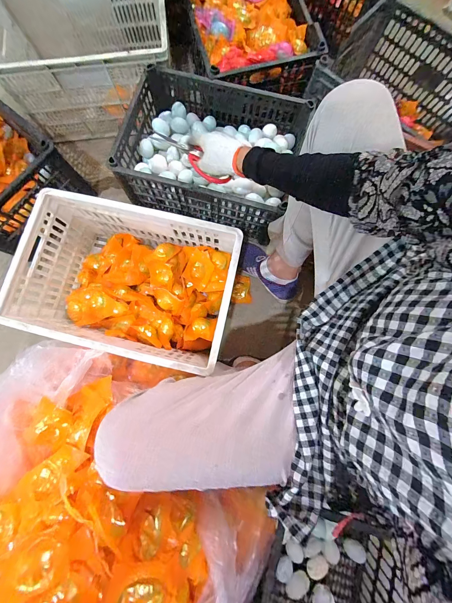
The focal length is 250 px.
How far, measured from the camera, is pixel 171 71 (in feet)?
1.881

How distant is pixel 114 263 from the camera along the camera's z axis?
0.704m

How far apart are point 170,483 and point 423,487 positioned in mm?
280

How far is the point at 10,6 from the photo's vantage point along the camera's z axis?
616 millimetres

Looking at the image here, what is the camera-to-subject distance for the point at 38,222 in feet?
1.755

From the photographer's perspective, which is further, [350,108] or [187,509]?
[187,509]

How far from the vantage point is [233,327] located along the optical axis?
30.21 inches

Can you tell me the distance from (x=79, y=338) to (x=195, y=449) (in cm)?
31.2

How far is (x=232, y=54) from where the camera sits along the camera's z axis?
625 millimetres

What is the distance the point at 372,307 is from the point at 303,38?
0.753 m

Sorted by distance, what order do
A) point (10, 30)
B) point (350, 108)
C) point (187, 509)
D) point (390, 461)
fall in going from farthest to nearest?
point (10, 30) → point (187, 509) → point (350, 108) → point (390, 461)

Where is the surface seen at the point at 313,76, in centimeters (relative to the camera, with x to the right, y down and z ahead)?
(22.5, -59.1, 61.2)

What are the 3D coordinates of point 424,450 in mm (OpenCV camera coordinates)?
(132, 98, 191)

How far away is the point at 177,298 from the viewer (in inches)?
25.59

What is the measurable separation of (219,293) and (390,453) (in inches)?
19.35

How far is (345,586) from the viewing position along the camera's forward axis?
26.98 inches

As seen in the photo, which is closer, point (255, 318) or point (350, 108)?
point (350, 108)

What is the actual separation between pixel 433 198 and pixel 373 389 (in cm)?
19.0

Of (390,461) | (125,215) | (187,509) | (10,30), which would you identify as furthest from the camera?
(10,30)

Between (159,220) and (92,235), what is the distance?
1.104 ft

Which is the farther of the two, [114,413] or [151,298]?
[151,298]

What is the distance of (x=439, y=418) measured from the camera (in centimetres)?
17.7

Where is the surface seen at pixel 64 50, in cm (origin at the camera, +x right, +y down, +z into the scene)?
(-55.5, -86.3, 74.5)
